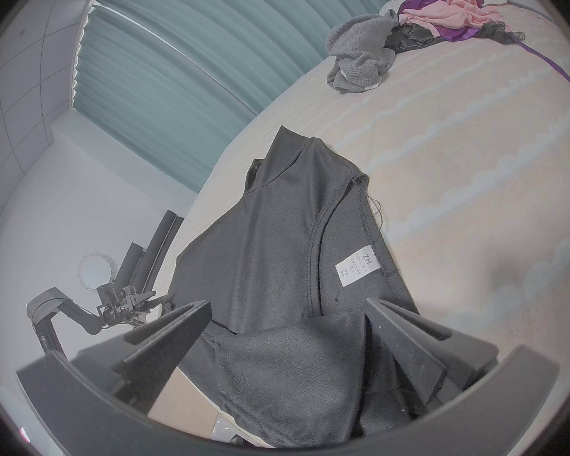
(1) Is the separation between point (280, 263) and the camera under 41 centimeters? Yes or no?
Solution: Yes.
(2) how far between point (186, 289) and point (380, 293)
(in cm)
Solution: About 40.5 centimeters.
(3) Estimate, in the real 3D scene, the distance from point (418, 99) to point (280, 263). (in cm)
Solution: About 26.9 centimeters.
